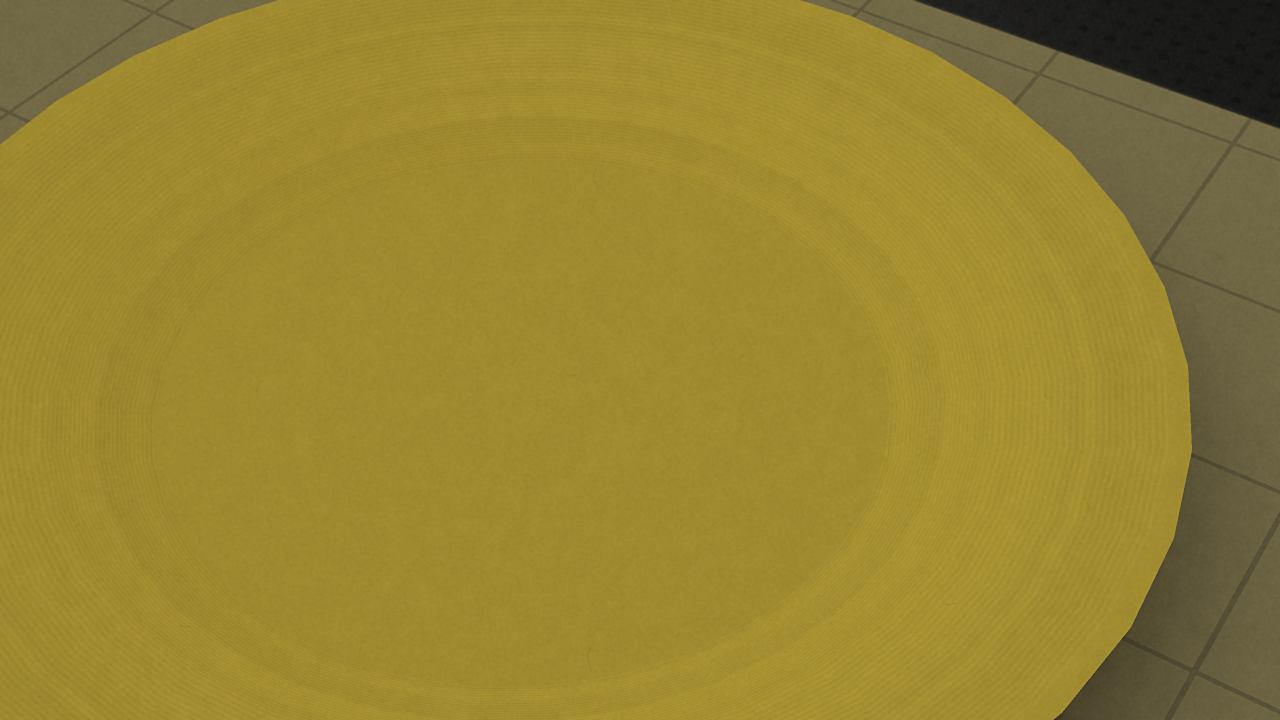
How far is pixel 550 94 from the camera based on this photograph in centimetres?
33.7

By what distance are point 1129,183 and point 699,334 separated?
86 millimetres

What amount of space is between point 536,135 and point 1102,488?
12.0cm

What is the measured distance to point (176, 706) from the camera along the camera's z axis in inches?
9.54

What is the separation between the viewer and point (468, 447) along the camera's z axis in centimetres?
28.4

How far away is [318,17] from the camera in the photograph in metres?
0.342

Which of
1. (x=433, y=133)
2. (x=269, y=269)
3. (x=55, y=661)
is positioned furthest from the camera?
(x=433, y=133)

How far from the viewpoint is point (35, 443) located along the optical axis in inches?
10.86

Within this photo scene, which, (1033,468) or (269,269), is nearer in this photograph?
(1033,468)

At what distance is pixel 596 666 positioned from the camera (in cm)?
25.6

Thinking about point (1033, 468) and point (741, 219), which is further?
point (741, 219)

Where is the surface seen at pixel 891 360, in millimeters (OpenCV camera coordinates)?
(38, 0, 296)

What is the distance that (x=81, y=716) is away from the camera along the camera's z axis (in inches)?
9.39

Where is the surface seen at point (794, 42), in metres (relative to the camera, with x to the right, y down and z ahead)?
(0.027, -0.055, 0.338)

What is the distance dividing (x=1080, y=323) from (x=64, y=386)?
0.492 ft

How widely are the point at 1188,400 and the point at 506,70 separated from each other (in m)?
0.132

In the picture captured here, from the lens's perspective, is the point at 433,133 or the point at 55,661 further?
the point at 433,133

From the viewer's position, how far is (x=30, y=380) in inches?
11.19

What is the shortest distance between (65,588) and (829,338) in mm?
119

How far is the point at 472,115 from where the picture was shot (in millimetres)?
335

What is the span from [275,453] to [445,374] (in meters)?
0.029

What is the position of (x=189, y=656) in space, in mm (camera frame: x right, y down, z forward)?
(-58, 38, 251)

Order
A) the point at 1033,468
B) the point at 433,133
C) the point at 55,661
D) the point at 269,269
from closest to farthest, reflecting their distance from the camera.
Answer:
the point at 55,661, the point at 1033,468, the point at 269,269, the point at 433,133
